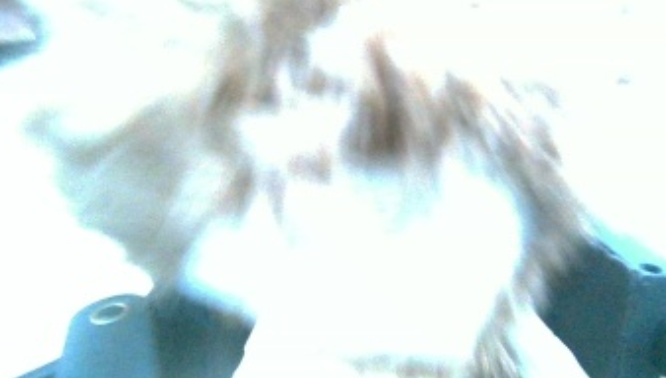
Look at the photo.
| point (328, 221) distance from lens | 7.7 centimeters |
| Euclidean point (328, 221)–point (4, 233) | 25.0 centimeters |
| point (201, 170) distance from lens | 8.0 centimeters |
